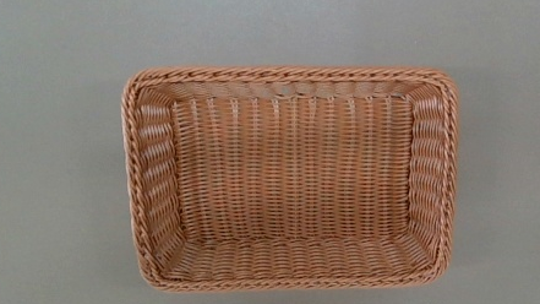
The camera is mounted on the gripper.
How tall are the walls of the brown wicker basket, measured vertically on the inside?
5.8 centimeters
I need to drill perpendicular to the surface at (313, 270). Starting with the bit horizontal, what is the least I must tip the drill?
23 deg
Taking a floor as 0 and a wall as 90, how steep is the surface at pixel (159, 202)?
66 deg
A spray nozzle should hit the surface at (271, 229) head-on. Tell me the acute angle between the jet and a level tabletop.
86 deg
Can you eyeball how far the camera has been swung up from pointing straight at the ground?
14 deg
